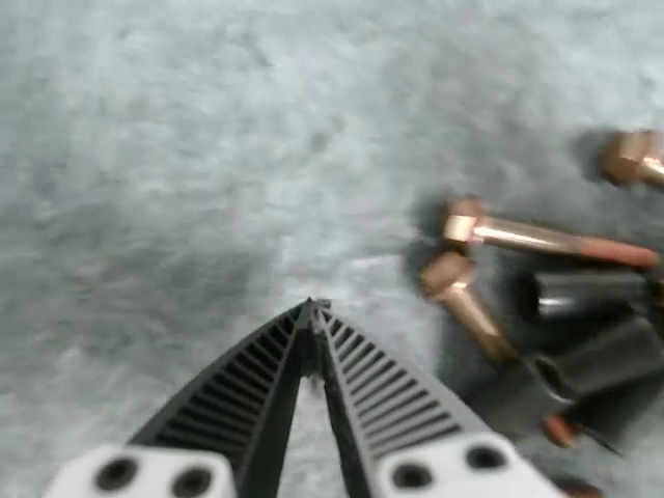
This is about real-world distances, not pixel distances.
Give me the direct distance from pixel (362, 426) to pixel (276, 439).
Answer:
Estimated: 2.3 cm.
What is the direct line distance between the sleeve at pixel (591, 295) and pixel (443, 437)?
Answer:
Just about 9.0 cm.
Work out which of pixel (364, 396) and the sleeve at pixel (591, 295) is closer to the camera.
Answer:
Pixel (364, 396) is closer to the camera.
Where along the depth axis is pixel (276, 439), counting from the camera?
Answer:
I'd estimate 9.9 cm.
what is distance of pixel (389, 17) to the camera
Answer:
Somewhere near 16.6 cm.
how far apart pixel (364, 396) and pixel (240, 169)
Answer:
It comes to 9.4 cm.
